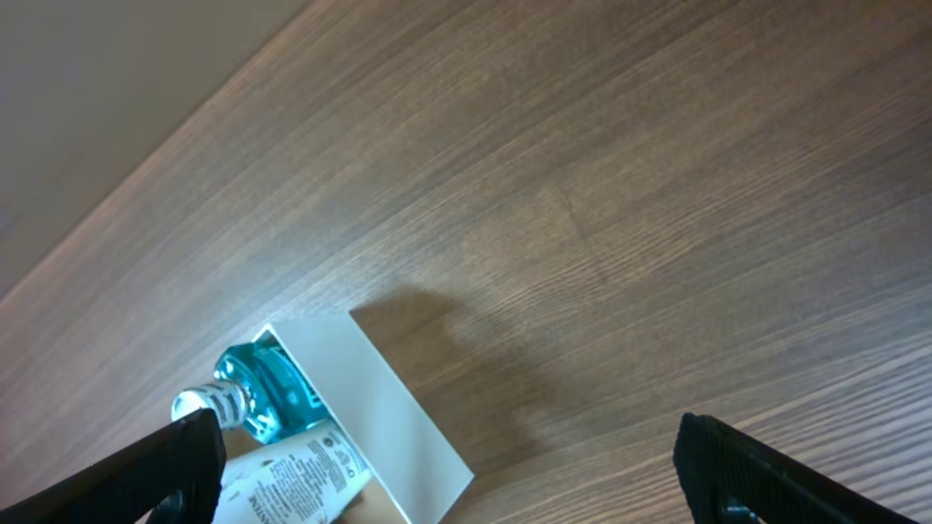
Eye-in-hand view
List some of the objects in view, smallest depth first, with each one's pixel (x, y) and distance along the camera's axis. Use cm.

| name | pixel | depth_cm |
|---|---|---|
| white bottle | [312, 475] | 29.9 |
| blue mouthwash bottle | [257, 387] | 31.6 |
| white box | [418, 475] | 36.4 |

